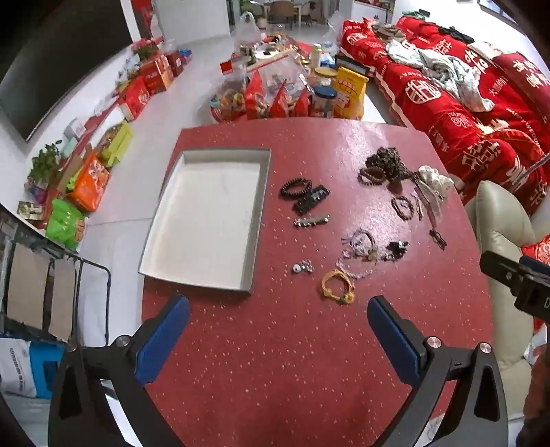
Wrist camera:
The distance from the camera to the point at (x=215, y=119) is 83.8 cm.
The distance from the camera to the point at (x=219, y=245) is 36.4 cm.
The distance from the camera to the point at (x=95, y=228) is 103.3 cm.
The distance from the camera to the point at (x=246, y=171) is 43.1 cm.
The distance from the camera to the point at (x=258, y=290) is 33.4 cm.
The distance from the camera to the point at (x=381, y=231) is 37.3 cm.
